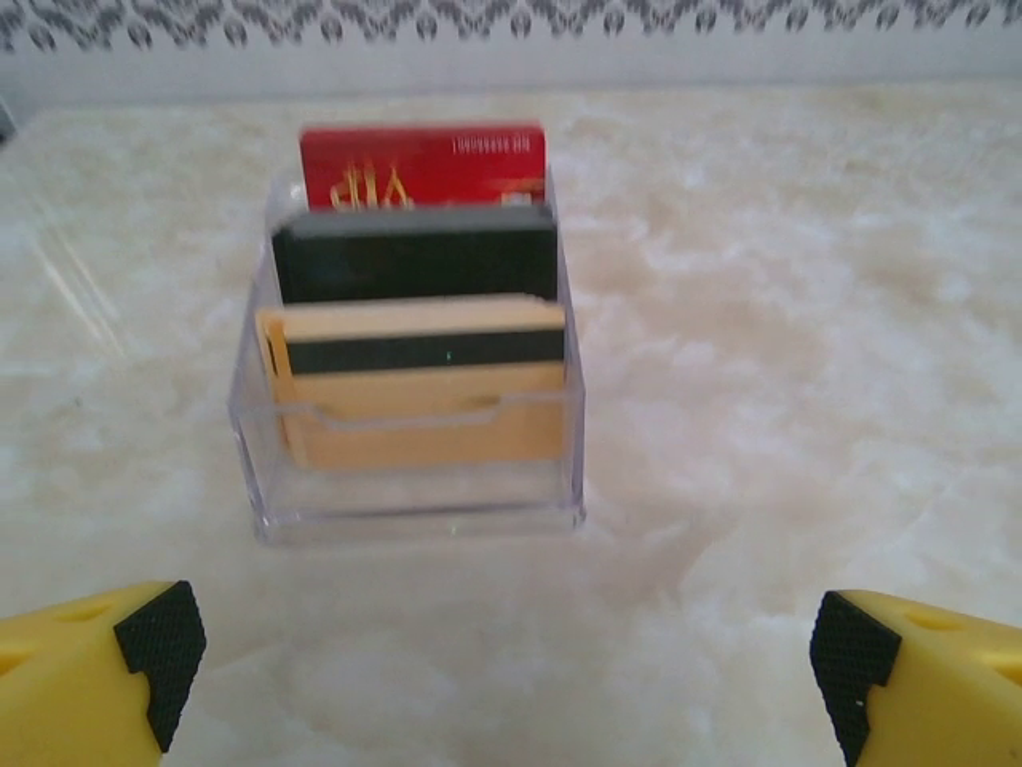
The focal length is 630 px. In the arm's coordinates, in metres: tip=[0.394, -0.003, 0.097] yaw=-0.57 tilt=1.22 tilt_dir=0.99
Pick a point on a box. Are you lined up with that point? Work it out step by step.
Box: pixel (491, 483)
Going straight down, the gripper lands: below the image
Gap right in the image ≈ -0.003 m
Gap up in the image ≈ 0.087 m
Image right, in the arm's axes = (cos(yaw), sin(yaw)) = (cos(-0.57), sin(-0.57)) = (0.842, -0.540)
Image up, in the arm's axes = (-sin(yaw), cos(yaw)) = (0.540, 0.842)
Move = gap right × image right + gap up × image up = -0.003 × (0.842, -0.540) + 0.087 × (0.540, 0.842) = (0.044, 0.075) m
Target = tip + move = (0.394, -0.003) + (0.044, 0.075) = (0.438, 0.072) m
Length of the move = √(0.044² + 0.075²) = 0.087 m
Lined up (within 0.02 m)? 0.087 ≥ 0.02, so no
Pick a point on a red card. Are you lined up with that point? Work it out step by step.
Red card: pixel (385, 166)
Going straight down, the gripper lands: below the image
Gap right in the image ≈ -0.042 m
Gap up in the image ≈ 0.169 m
Image right, in the arm's axes = (cos(yaw), sin(yaw)) = (cos(-0.57), sin(-0.57)) = (0.842, -0.540)
Image up, in the arm's axes = (-sin(yaw), cos(yaw)) = (0.540, 0.842)
Move = gap right × image right + gap up × image up = -0.042 × (0.842, -0.540) + 0.169 × (0.540, 0.842) = (0.056, 0.165) m
Target = tip + move = (0.394, -0.003) + (0.056, 0.165) = (0.450, 0.162) m
Length of the move = √(0.056² + 0.165²) = 0.174 m
Lined up (within 0.02 m)? 0.174 ≥ 0.02, so no
